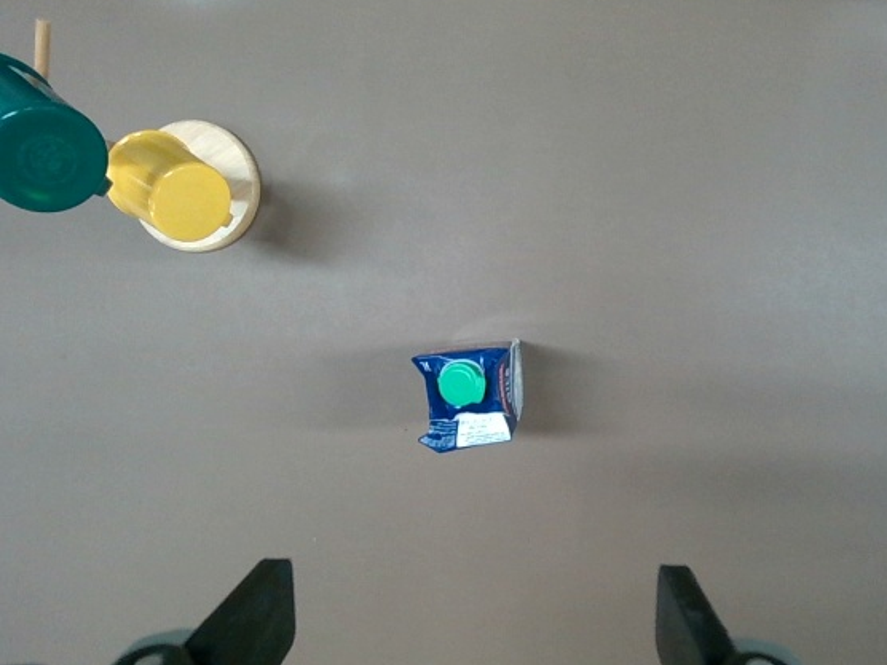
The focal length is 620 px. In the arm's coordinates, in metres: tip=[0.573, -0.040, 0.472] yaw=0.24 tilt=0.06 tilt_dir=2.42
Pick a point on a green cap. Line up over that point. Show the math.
Green cap: at (463, 378)
Going straight down, the gripper lands at: (515, 432)
Offset right in the picture ≈ -0.035 m
Offset up in the picture ≈ 0.043 m
Picture right, in the arm's axes = (cos(yaw), sin(yaw)) = (cos(0.24), sin(0.24)) = (0.971, 0.238)
Picture up, in the arm's axes = (-sin(yaw), cos(yaw)) = (-0.238, 0.971)
Move = offset right × picture right + offset up × picture up = -0.035 × (0.971, 0.238) + 0.043 × (-0.238, 0.971) = (-0.044, 0.033) m
Target = tip + move = (0.573, -0.040) + (-0.044, 0.033) = (0.529, -0.007) m
Length of the move = √((-0.044)² + 0.033²) = 0.055 m
Already lined up (within 0.02 m)? 0.055 ≥ 0.02, so no
